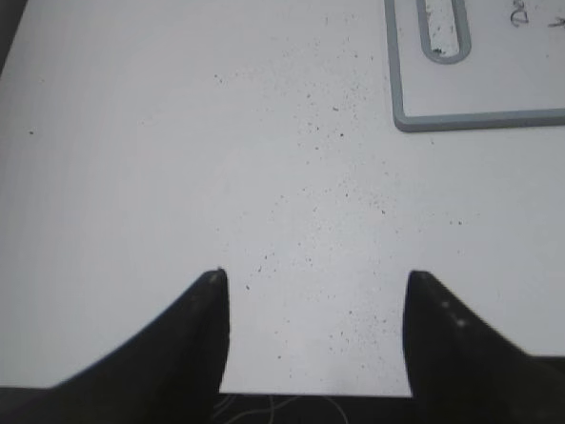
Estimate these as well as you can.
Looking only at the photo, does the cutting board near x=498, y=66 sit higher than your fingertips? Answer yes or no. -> Yes.
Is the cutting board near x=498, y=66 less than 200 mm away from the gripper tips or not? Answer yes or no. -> No.
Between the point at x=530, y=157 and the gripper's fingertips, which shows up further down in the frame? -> The gripper's fingertips.
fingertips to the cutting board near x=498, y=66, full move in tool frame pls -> Right 151 mm; up 26 mm; forward 291 mm.
